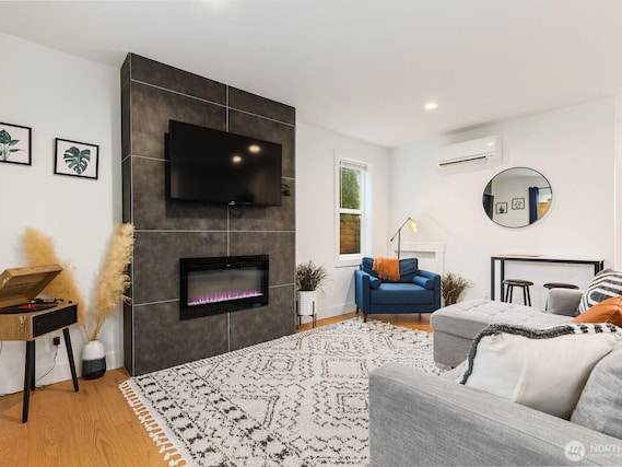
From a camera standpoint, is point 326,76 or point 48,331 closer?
point 48,331

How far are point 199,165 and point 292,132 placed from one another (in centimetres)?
127

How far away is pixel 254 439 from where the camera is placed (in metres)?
1.86

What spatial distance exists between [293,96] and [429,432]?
332 centimetres

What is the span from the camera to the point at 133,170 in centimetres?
273

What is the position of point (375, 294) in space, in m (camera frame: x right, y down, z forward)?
(0.80, 0.76, 4.22)

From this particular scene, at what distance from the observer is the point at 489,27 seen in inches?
92.5

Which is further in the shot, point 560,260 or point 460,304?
point 560,260

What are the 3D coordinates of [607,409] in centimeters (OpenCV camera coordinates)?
(72, 42, 81)

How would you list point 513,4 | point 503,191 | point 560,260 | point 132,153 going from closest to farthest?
point 513,4 → point 132,153 → point 560,260 → point 503,191

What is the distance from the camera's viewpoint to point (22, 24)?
2357mm

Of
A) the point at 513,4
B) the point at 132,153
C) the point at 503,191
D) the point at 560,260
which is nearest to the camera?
the point at 513,4

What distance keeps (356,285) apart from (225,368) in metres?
2.31

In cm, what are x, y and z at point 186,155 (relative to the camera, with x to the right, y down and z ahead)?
(-106, -66, 291)

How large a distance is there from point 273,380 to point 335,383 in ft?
1.53

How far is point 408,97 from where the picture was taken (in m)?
3.59

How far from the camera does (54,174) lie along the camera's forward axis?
2635mm

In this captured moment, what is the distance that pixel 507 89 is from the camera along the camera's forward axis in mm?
3360

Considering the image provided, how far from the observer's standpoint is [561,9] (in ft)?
7.03

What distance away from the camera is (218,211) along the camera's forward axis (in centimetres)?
323

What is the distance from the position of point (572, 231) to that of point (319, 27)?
3587 millimetres

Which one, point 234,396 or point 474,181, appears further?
point 474,181

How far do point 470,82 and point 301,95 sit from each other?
1.65 m
